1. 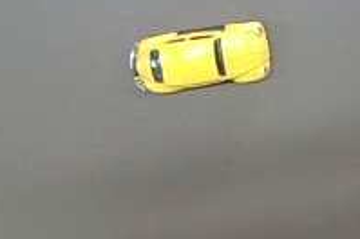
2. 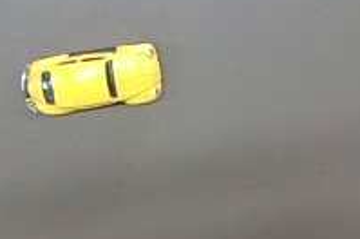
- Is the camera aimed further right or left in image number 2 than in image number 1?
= right
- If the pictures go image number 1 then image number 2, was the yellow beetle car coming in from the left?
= no
